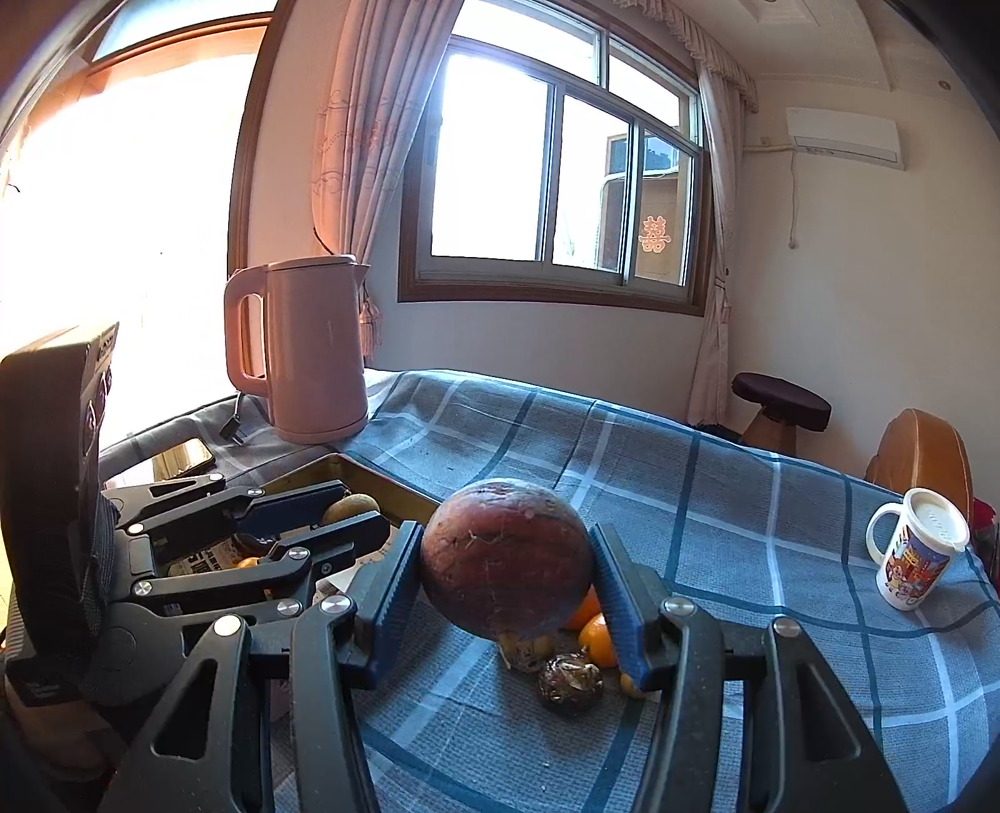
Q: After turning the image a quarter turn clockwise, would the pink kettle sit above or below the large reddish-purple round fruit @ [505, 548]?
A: above
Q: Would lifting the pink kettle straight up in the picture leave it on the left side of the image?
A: yes
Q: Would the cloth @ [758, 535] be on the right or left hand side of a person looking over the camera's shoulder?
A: right
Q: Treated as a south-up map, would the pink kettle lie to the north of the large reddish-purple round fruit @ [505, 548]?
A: no
